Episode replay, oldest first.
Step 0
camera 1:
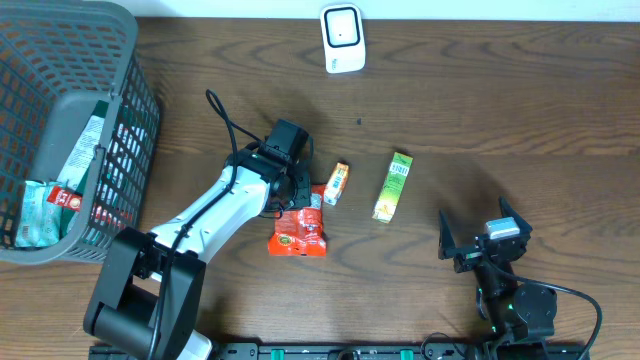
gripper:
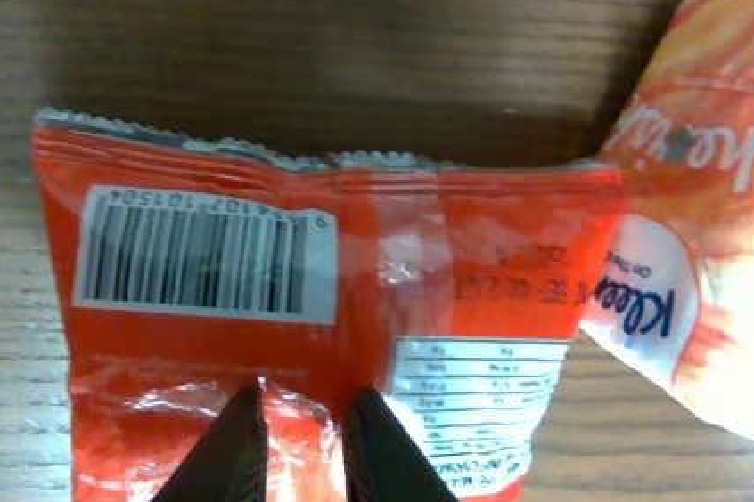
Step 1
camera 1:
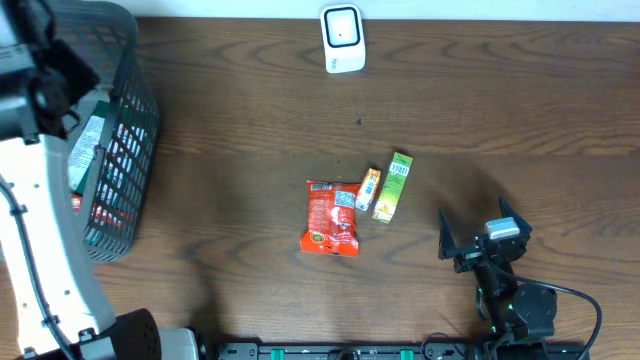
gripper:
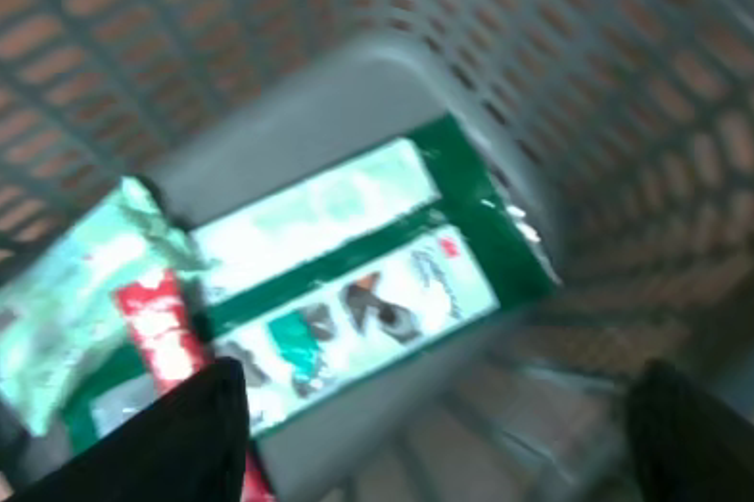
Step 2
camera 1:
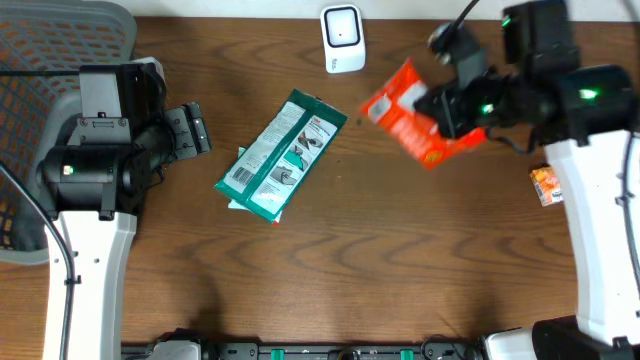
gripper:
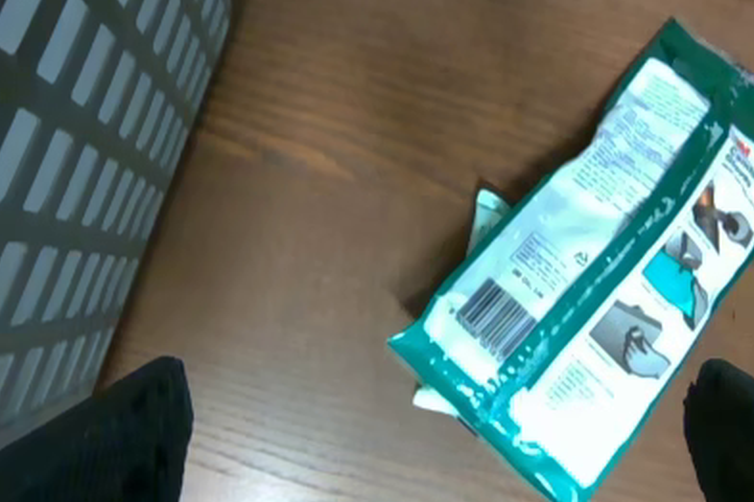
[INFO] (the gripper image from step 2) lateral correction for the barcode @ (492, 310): 3.2 centimeters to the right
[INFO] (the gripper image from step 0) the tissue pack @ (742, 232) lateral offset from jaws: 7.3 centimeters to the right
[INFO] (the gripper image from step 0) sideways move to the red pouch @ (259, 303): 0.6 centimeters to the left
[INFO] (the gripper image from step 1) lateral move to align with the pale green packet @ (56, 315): 21.7 centimeters to the left
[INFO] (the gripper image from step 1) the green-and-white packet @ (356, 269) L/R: left
